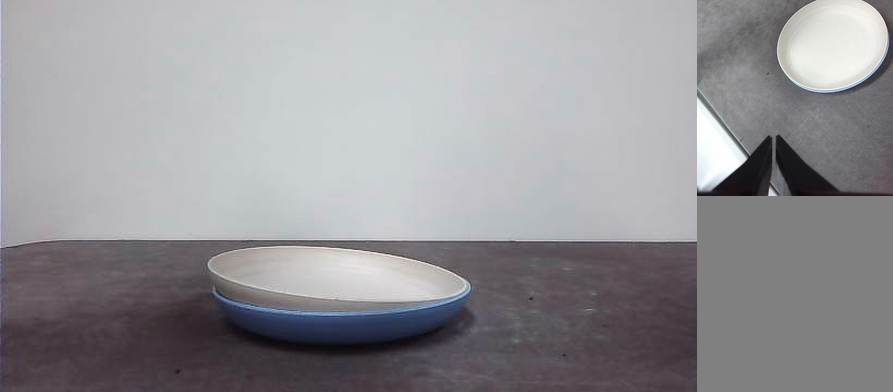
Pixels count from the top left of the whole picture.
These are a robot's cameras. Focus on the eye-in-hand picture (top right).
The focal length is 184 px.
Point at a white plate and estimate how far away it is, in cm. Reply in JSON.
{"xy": [831, 42], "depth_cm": 37.6}
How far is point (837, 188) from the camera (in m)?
0.290
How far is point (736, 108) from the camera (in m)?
0.423
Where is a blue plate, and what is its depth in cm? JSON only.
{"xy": [880, 61], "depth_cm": 30.5}
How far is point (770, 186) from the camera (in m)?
0.332
